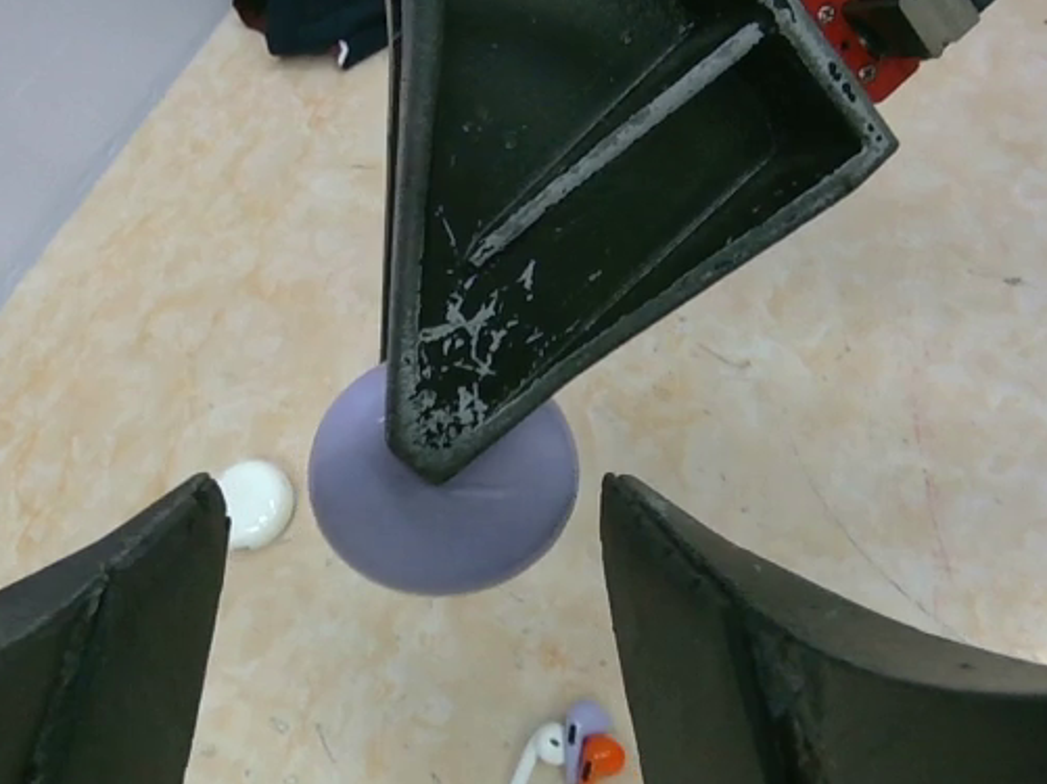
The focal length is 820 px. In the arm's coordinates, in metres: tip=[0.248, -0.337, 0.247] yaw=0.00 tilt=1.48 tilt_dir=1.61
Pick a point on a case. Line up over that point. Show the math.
Case: at (441, 504)
Where the gripper would land: (415, 497)
Error right in the picture: about 0.009 m
Error up in the picture: about -0.007 m
Picture right, in the arm's axes = (cos(yaw), sin(yaw)) = (cos(0.00), sin(0.00)) = (1.000, 0.000)
Picture up, in the arm's axes = (-sin(yaw), cos(yaw)) = (0.000, 1.000)
Move = error right * picture right + error up * picture up = 0.009 * (1.000, 0.000) + (-0.007) * (0.000, 1.000) = (0.009, -0.007) m
Target = tip + move = (0.248, -0.337) + (0.009, -0.007) = (0.257, -0.344) m
Distance to move = sqrt(0.009^2 + (-0.007)^2) = 0.011 m
Already lined up (within 0.02 m)? 0.011 < 0.02, so yes
